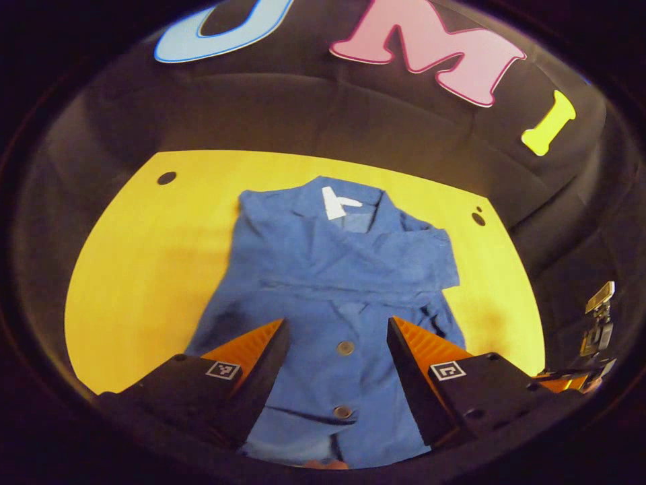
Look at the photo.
**Tell me the distance between the camera and the spot at pixel (186, 234).**
It's about 35.7 centimeters away.

**In this picture, how far from the camera is the spot at pixel (402, 232)?**
Around 43.0 centimeters.

**Distance, the spot at pixel (366, 403) to the spot at pixel (402, 232)?**
It comes to 37.1 centimeters.

